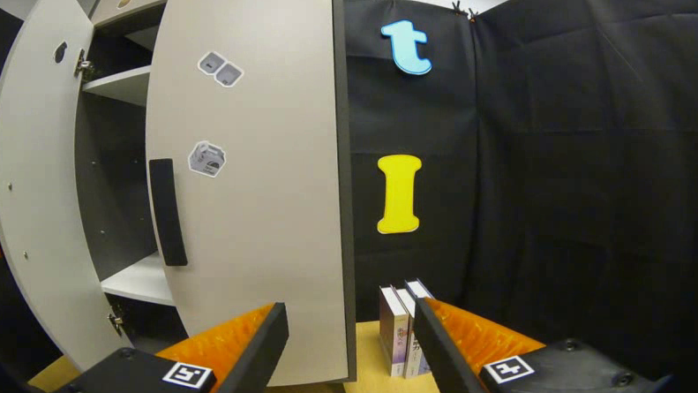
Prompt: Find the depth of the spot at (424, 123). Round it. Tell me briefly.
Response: The z-distance from the camera to the spot at (424, 123) is 1.03 m.

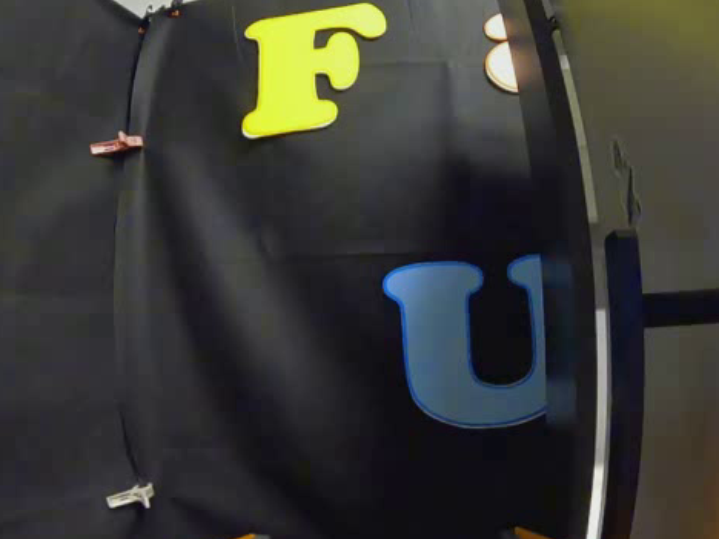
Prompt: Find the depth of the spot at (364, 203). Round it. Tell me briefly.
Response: The z-distance from the camera to the spot at (364, 203) is 0.86 m.

